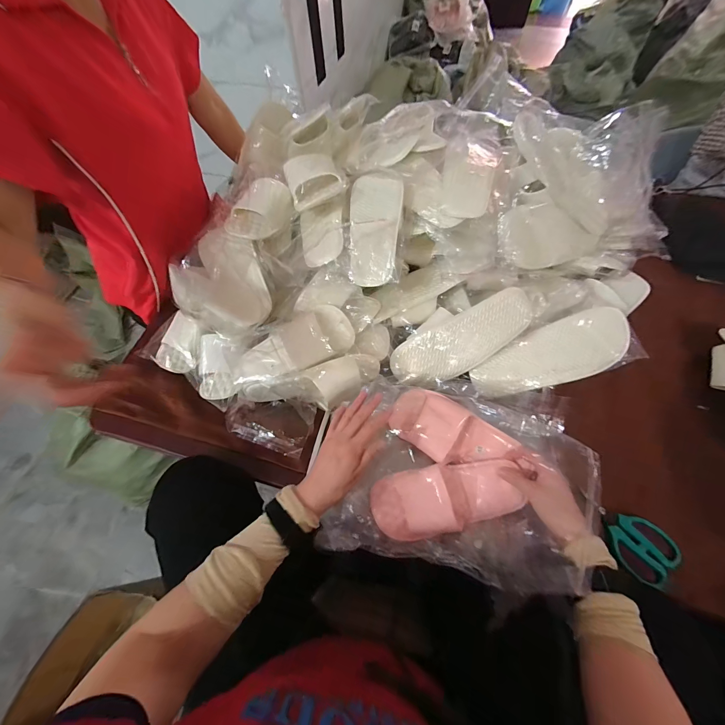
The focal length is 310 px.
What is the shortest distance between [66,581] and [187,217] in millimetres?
1393

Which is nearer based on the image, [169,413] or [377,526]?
[377,526]

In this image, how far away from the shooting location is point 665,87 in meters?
1.47

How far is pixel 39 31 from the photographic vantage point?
355 mm

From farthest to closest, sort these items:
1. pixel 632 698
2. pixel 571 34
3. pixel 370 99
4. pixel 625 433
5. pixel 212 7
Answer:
pixel 571 34 → pixel 212 7 → pixel 370 99 → pixel 625 433 → pixel 632 698

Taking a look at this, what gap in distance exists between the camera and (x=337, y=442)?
16.66 inches

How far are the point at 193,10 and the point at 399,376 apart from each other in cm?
143.7

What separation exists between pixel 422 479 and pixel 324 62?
167.5 cm

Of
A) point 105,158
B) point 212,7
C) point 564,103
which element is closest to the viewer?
point 105,158

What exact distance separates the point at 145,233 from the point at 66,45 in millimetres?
248

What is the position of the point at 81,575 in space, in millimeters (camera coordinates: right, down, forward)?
(-1042, 789, 1129)

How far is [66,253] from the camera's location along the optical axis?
5.577ft

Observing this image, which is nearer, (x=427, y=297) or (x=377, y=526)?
(x=377, y=526)

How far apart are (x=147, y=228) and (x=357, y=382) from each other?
1.579ft

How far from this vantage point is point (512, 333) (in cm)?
56.0

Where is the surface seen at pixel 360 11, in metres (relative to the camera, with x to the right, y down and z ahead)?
(-0.009, -1.842, 1.601)

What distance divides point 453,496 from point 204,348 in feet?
1.69

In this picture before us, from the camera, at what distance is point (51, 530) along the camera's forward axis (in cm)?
123.3

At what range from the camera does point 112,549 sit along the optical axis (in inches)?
45.33

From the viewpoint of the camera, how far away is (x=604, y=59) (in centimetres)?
170.7

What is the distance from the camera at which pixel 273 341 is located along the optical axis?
577mm

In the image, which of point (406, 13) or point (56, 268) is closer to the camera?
point (56, 268)

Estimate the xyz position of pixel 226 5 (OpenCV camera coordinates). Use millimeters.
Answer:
(-459, -1204, 1030)
